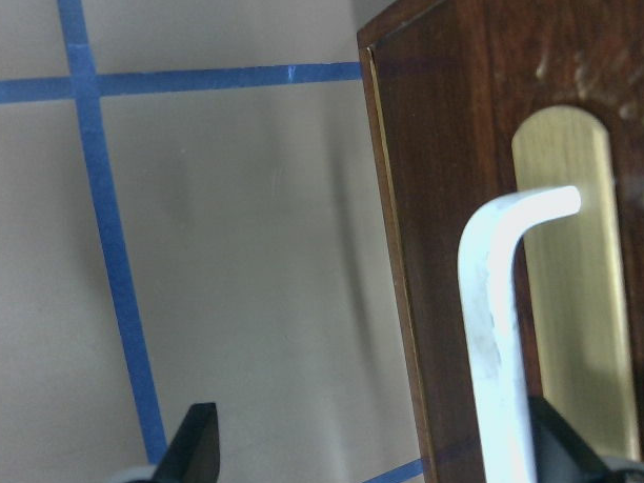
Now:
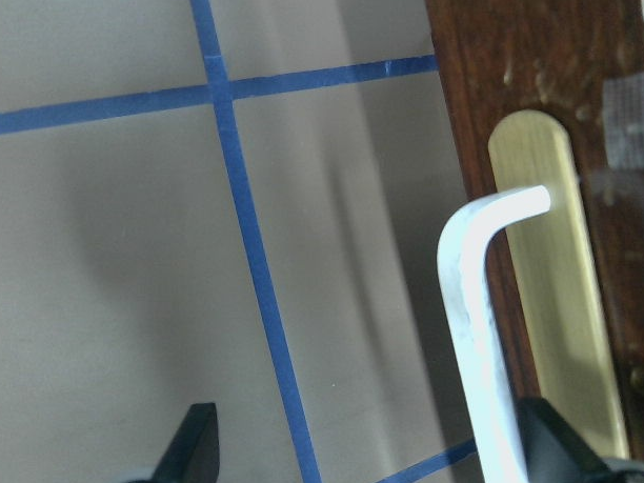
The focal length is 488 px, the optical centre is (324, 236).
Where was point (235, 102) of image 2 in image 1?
[103, 99]
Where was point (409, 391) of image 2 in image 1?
[295, 431]
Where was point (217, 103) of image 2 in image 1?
[80, 99]
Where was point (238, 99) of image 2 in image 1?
[107, 96]
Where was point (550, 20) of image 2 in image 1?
moved
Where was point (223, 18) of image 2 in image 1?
[94, 2]
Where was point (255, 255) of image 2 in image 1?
[117, 275]
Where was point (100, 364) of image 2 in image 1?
out of view
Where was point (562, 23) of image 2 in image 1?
moved
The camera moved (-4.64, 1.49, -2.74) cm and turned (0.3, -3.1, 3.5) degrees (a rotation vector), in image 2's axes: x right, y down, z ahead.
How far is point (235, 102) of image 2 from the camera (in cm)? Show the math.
Same point in image 1: (103, 99)
Lens distortion: small
Corrected for the turn = (103, 99) rotated by (-0.3, 3.1, -3.5) degrees = (127, 117)
Shift in x = 127 − 235 = -108 px
Pixels from centre = 127 − 324 = -197 px
Depth = (focal length × move right − pixels from centre × move ahead) ÷ shift = (488 × (-4.64) − (-197) × (-2.74)) ÷ (-108) = (-2264.32 − 539.78) ÷ (-108) = -2804.1 ÷ (-108) = 26.0 cm
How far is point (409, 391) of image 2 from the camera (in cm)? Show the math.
Same point in image 1: (295, 431)
Lens distortion: small
Corrected for the turn = (295, 431) rotated by (-0.3, 3.1, -3.5) degrees = (333, 434)
Shift in x = 333 − 409 = -76 px
Pixels from centre = 333 − 324 = 9 px
Depth = (focal length × move right − pixels from centre × move ahead) ÷ shift = (488 × (-4.64) − 9 × (-2.74)) ÷ (-76) = (-2264.32 − (-24.66)) ÷ (-76) = -2239.66 ÷ (-76) = 29.5 cm
